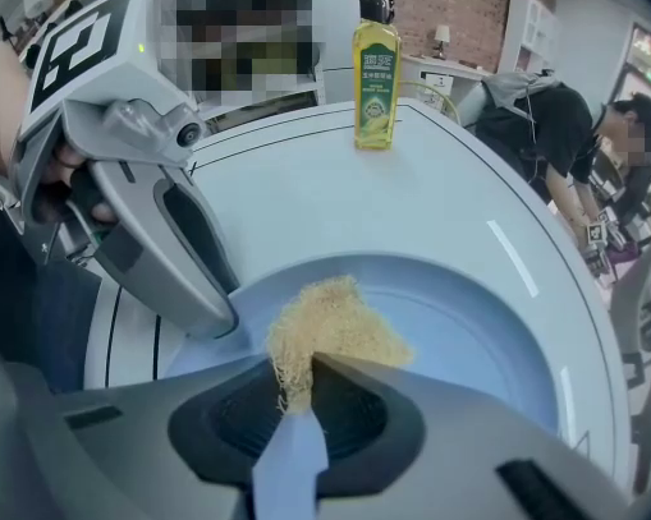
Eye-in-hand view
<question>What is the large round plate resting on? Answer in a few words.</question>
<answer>The white table</answer>
<question>From where this photo was taken, how far away is the spot near (x=331, y=317) (centimeters)? Digits only.</question>
<answer>11.4</answer>
<question>Quick one: depth of the surface at (x=311, y=153) (centimeters)? Digits only.</question>
<answer>24.3</answer>
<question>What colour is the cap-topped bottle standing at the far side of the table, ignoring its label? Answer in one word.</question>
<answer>Yellow</answer>
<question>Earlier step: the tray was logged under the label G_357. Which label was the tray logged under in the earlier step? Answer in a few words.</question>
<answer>G_357</answer>
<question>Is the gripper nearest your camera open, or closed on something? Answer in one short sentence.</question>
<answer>It is closed on a light-coloured handle.</answer>
<question>I'm trying to tell which is farther from the camera, the surface at (x=228, y=284) or the spot near (x=326, y=210).</question>
<answer>spot near (x=326, y=210)</answer>
